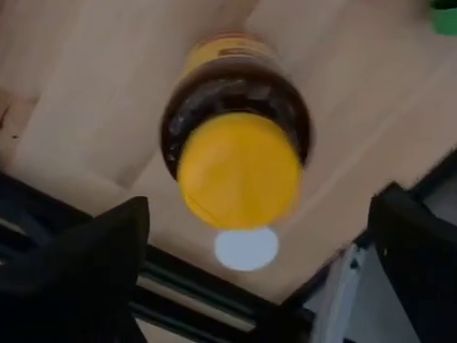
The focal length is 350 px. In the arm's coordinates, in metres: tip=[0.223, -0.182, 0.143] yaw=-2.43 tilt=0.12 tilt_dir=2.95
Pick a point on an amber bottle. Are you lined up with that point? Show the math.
Amber bottle: at (235, 139)
Where the gripper would land: (255, 179)
Gap right in the picture ~ -0.007 m
Gap up in the picture ~ 0.015 m
Picture right, in the arm's axes = (cos(yaw), sin(yaw)) = (cos(-2.43), sin(-2.43)) = (-0.757, -0.653)
Picture up, in the arm's axes = (-sin(yaw), cos(yaw)) = (0.653, -0.757)
Move = gap right * picture right + gap up * picture up = -0.007 * (-0.757, -0.653) + 0.015 * (0.653, -0.757) = (0.015, -0.007) m
New position = tip + move = (0.223, -0.182) + (0.015, -0.007) = (0.238, -0.189) m
Length of the move = sqrt(0.015**2 + (-0.007)**2) = 0.017 m
Lined up (within 0.02 m)? 0.017 < 0.02, so yes
